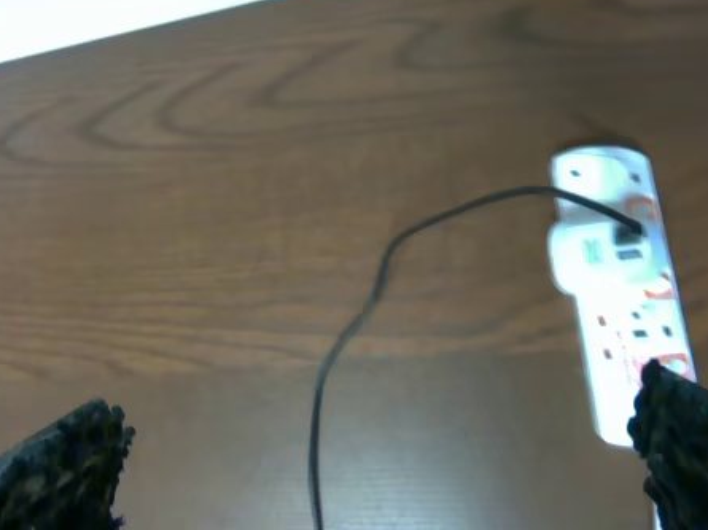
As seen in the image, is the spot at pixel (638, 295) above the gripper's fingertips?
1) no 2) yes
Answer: 2
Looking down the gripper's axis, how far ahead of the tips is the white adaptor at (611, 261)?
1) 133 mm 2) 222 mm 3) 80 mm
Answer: 2
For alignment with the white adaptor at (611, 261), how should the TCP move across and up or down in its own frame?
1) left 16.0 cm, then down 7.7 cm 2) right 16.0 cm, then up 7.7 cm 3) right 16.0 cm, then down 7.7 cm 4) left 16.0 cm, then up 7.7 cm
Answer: 3
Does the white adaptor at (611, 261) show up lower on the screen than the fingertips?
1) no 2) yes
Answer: 1
